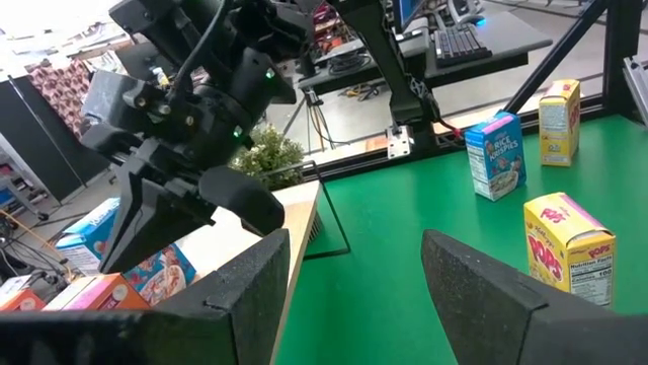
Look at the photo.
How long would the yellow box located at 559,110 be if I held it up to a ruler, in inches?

5.5 in end to end.

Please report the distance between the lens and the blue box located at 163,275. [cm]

That's 35.1 cm.

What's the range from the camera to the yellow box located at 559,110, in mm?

It's 498 mm away.

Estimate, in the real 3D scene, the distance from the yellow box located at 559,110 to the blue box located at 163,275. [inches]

Roughly 23.3 in.

